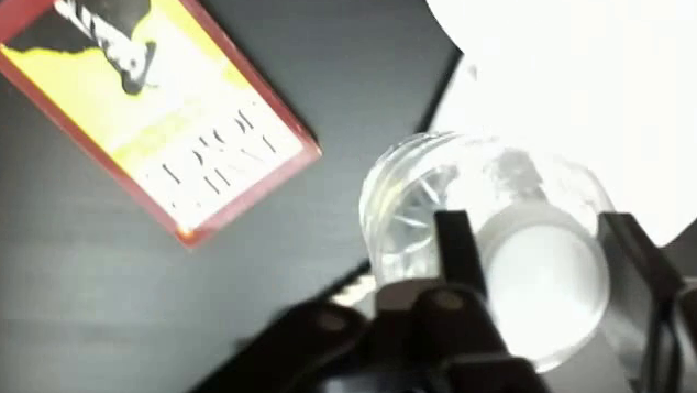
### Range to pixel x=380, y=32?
Approx. 51.0 cm

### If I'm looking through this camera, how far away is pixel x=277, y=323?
Approx. 12.0 cm

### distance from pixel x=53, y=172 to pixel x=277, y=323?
Approx. 43.7 cm

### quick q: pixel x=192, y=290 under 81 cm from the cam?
Yes

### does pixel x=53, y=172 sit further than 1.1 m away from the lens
No

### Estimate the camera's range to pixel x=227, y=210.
Approx. 54.5 cm

